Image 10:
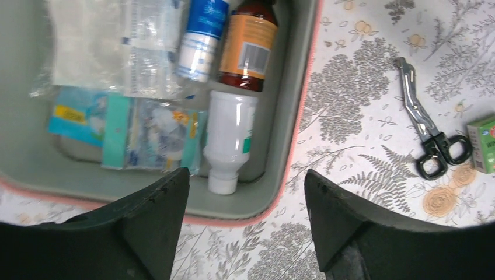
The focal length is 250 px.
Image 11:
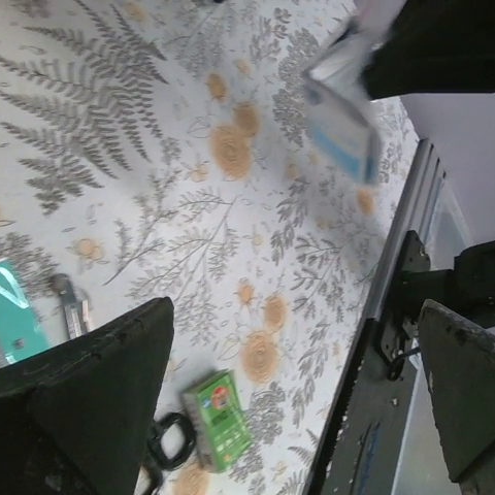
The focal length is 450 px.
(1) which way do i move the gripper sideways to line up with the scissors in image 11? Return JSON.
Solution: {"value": "left"}
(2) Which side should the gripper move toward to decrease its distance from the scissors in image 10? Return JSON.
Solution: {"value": "right"}
